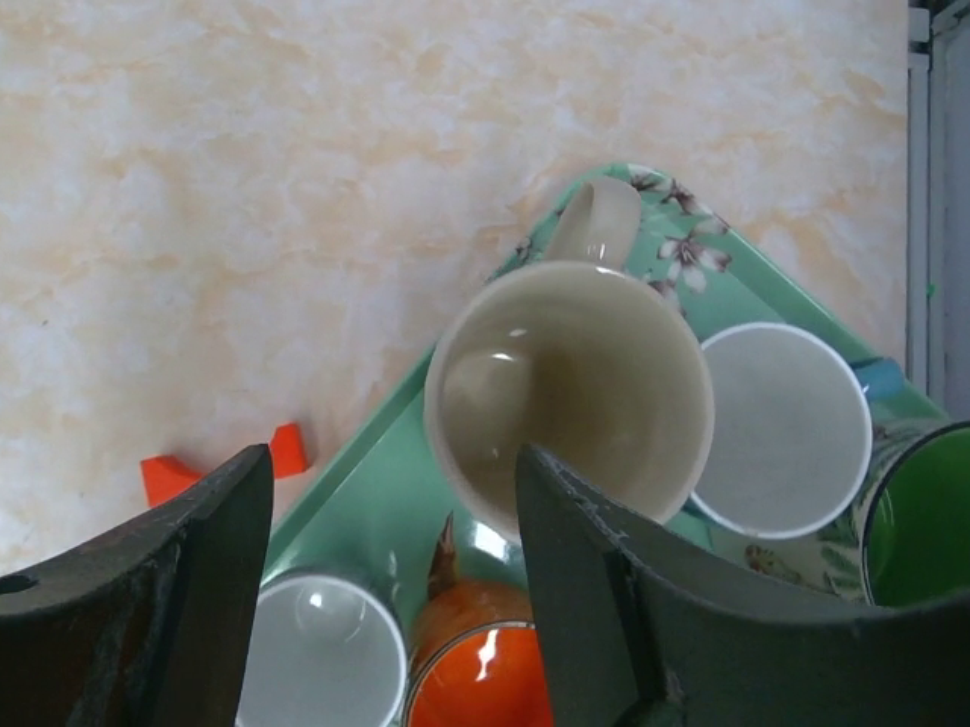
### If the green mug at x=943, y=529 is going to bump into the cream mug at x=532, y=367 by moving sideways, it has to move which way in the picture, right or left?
left

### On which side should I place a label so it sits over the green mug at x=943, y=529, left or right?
right

